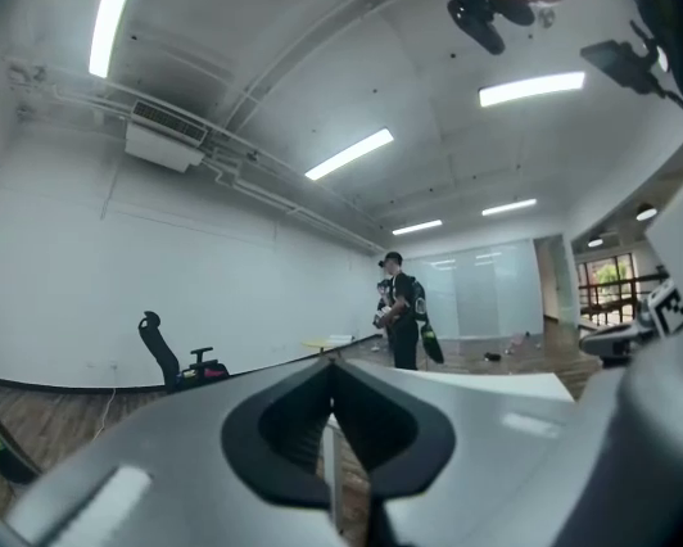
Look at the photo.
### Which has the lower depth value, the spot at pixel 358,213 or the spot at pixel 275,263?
the spot at pixel 275,263

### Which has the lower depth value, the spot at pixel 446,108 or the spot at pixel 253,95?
the spot at pixel 253,95

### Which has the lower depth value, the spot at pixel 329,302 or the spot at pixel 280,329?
the spot at pixel 280,329

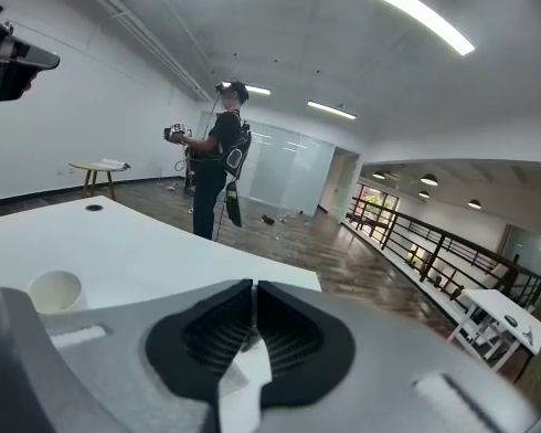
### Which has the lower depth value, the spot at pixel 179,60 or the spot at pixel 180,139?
the spot at pixel 180,139

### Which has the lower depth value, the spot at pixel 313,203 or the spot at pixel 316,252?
the spot at pixel 316,252

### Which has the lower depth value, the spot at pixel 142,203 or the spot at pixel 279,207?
the spot at pixel 142,203

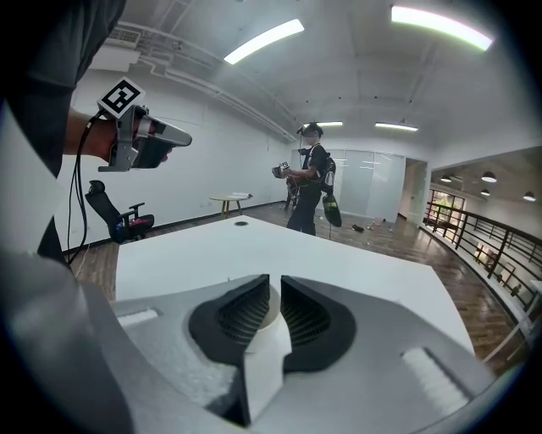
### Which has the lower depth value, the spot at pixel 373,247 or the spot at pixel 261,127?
the spot at pixel 373,247

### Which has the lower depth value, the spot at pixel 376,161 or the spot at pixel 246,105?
the spot at pixel 246,105

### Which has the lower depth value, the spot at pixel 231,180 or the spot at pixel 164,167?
the spot at pixel 164,167

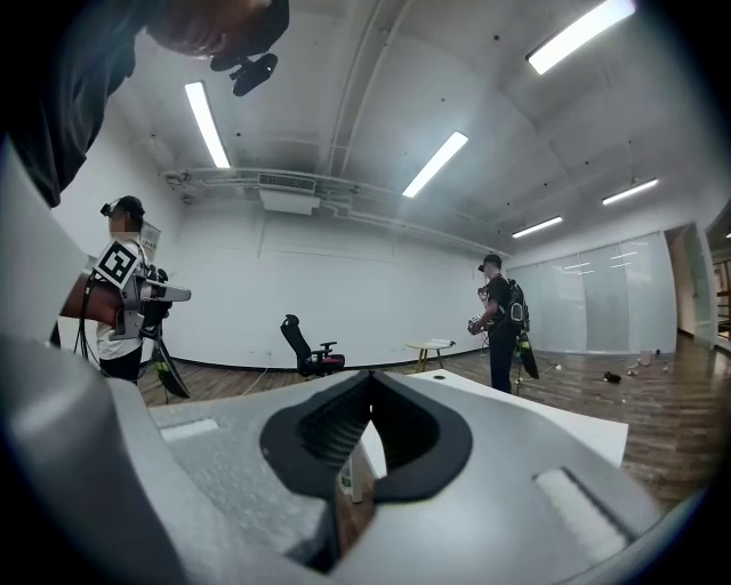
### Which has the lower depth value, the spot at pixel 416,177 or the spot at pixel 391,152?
the spot at pixel 416,177

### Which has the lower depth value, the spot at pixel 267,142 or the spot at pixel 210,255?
the spot at pixel 267,142

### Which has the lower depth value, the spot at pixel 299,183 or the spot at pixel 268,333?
the spot at pixel 299,183

